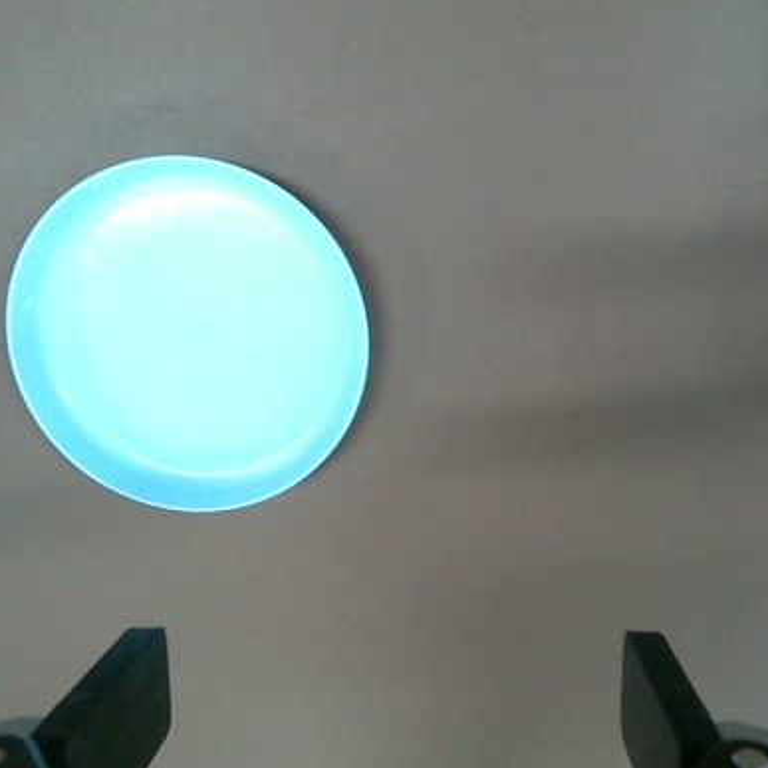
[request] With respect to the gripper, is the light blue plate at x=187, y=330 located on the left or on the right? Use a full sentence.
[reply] To reach the light blue plate at x=187, y=330, the hand has to go left.
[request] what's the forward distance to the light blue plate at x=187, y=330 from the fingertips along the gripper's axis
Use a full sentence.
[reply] Along the gripper's pointing direction, the light blue plate at x=187, y=330 lies ahead of the fingertips by 250 millimeters.
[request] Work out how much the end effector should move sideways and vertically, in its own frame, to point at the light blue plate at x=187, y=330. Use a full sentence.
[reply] In the end effector's frame, pointing the fingers straight at the light blue plate at x=187, y=330 calls for a shift of 126 millimeters left and 69 millimeters up.
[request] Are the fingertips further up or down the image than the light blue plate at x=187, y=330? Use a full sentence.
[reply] The fingertips are further down in the image.
